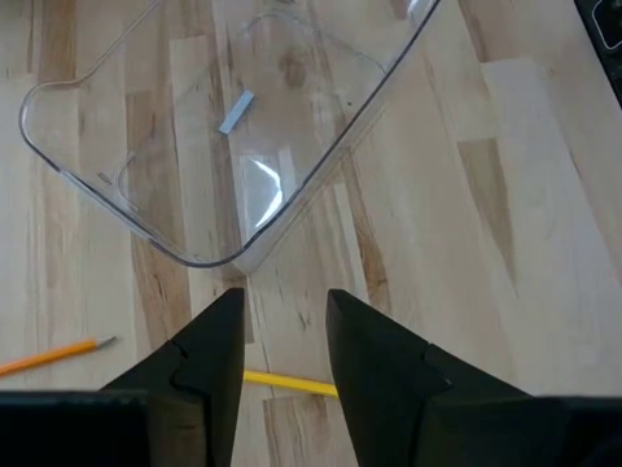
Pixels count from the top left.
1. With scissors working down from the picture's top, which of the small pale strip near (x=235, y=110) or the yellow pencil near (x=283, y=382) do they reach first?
the small pale strip
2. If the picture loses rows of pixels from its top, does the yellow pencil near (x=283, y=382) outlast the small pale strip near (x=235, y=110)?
yes
